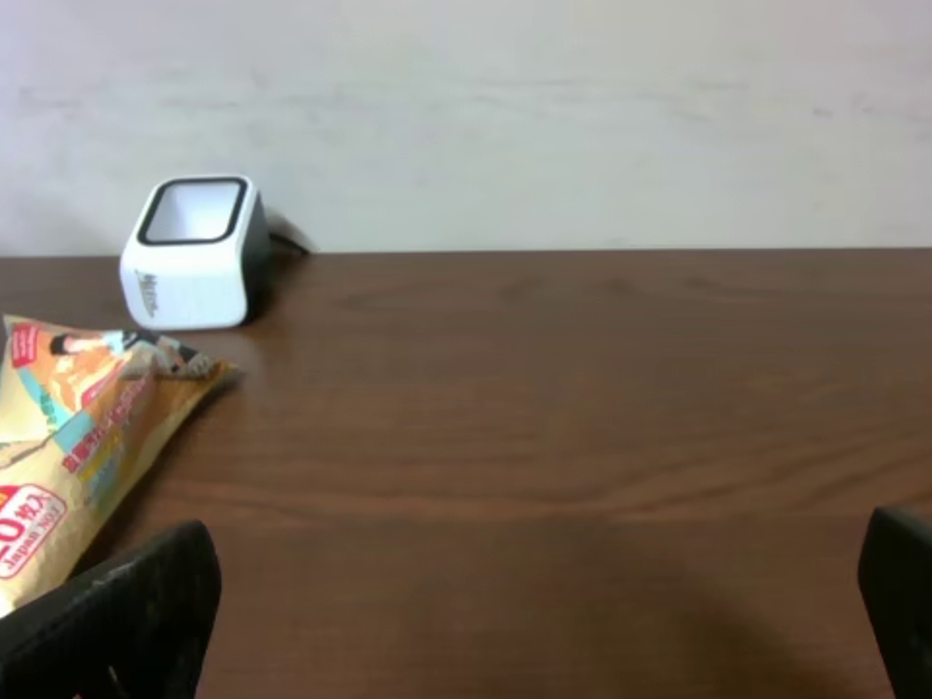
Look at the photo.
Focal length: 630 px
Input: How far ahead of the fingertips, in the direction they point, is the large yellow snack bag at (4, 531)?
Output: 0.127 meters
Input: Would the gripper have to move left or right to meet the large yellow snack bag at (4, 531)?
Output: left
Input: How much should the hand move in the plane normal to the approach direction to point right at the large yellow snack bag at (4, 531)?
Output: left: 0.214 meters / down: 0.103 meters
